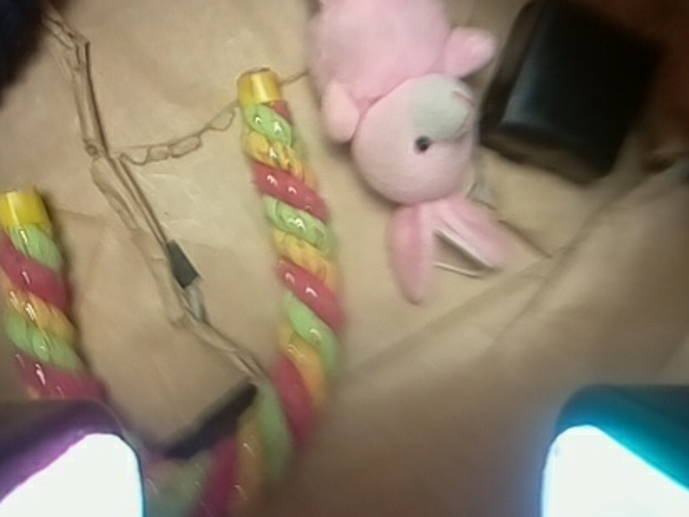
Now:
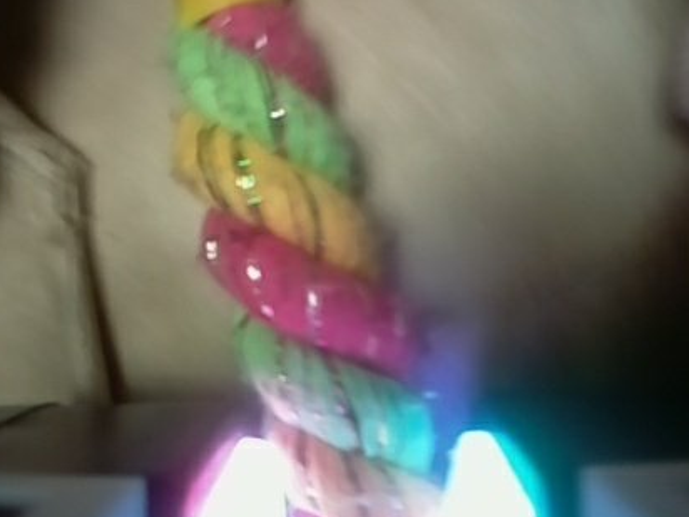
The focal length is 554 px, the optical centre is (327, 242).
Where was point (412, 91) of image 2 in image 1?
[222, 21]
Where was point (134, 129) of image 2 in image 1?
[112, 30]
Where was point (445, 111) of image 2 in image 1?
[233, 29]
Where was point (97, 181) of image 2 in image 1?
[94, 51]
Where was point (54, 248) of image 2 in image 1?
[72, 77]
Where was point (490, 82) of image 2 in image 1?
[248, 20]
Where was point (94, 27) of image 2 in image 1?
out of view
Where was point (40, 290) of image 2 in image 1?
[64, 96]
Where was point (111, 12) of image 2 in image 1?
out of view
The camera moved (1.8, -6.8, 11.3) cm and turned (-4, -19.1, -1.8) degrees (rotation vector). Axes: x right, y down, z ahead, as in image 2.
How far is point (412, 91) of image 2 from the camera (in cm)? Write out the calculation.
Match in image 1: (222, 21)
Lens distortion: small
Corrected for the turn = (222, 21) rotated by (4, 19.1, 1.8) degrees = (416, -25)
Parallax in y = -25 - 91 = -116 px
Pixels from centre = -25 - 242 = -267 px
Depth = (focal length * move down - pixels from centre * move ahead) / parallax = (554 * (-6.8) - (-267) * 11.3) / (-116) = (-3767.2 - (-3017.1)) / (-116) = -750.1 / (-116) = 6.5 cm
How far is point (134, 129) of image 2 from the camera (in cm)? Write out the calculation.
Match in image 1: (112, 30)
Lens distortion: small
Corrected for the turn = (112, 30) rotated by (4, 19.1, 1.8) degrees = (310, -4)
Parallax in x = 310 - 134 = 176 px
Pixels from centre = 310 - 327 = -17 px
Depth = (focal length * move right - pixels from centre * move ahead) / parallax = (554 * 1.8 - (-17) * 11.3) / 176 = (997.2 - (-192.1)) / 176 = 1189.3 / 176 = 6.8 cm
